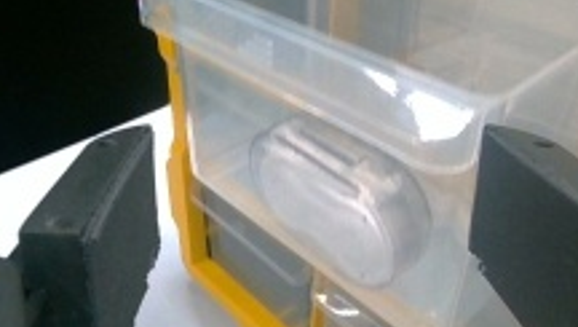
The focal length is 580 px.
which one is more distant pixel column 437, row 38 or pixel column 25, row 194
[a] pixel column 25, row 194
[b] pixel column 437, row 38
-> a
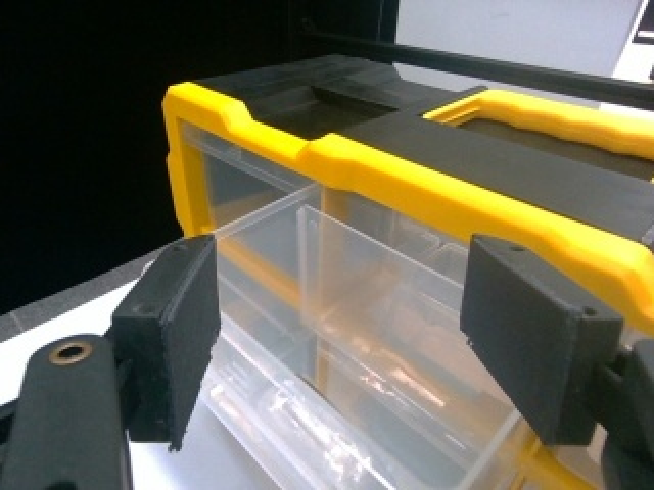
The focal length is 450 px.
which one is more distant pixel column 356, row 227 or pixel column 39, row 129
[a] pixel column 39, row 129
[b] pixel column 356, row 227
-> a
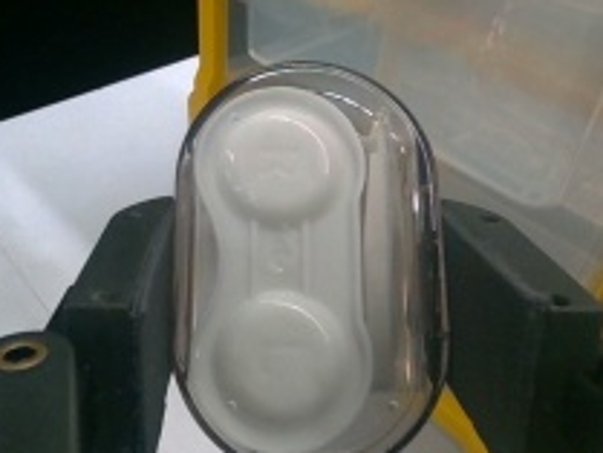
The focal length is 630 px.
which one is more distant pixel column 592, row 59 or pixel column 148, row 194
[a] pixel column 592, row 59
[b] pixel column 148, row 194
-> b
